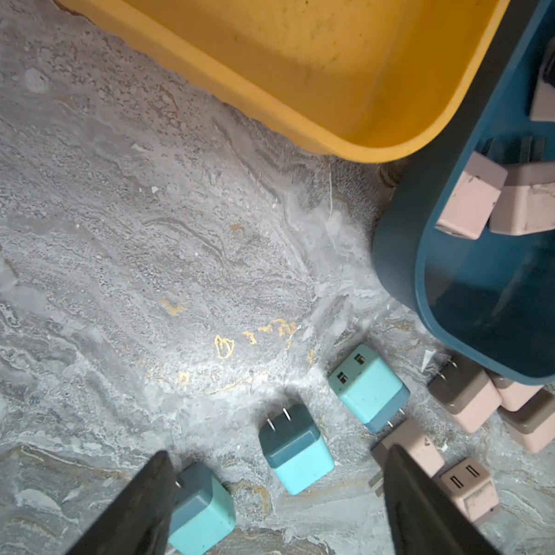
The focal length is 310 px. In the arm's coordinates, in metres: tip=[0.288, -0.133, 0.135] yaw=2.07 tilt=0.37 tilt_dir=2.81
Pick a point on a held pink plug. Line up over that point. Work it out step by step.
Held pink plug: pixel (551, 102)
Where the gripper would land: (230, 322)
Gap right in the image ≈ 0.211 m
Gap up in the image ≈ 0.132 m
Image right, in the arm's axes = (cos(yaw), sin(yaw)) = (cos(2.07), sin(2.07)) = (-0.479, 0.878)
Image up, in the arm's axes = (-sin(yaw), cos(yaw)) = (-0.878, -0.479)
Move = gap right × image right + gap up × image up = 0.211 × (-0.479, 0.878) + 0.132 × (-0.878, -0.479) = (-0.217, 0.122) m
Goal = tip + move = (0.288, -0.133) + (-0.217, 0.122) = (0.071, -0.011) m
Length of the move = √((-0.217)² + 0.122²) = 0.249 m
Lined up before the move (within 0.02 m)? 0.249 ≥ 0.02, so no
